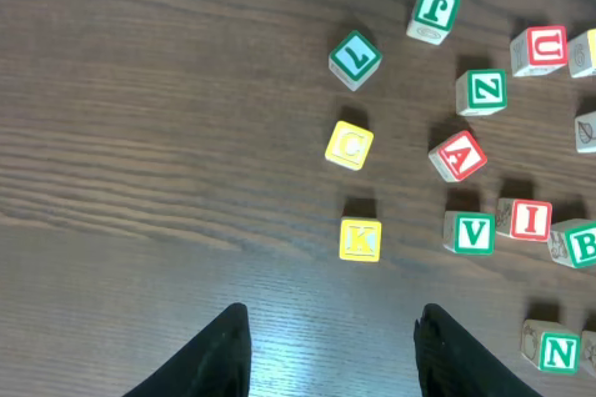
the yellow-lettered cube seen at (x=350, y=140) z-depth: 31 cm.
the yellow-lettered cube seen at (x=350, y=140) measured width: 3 cm.
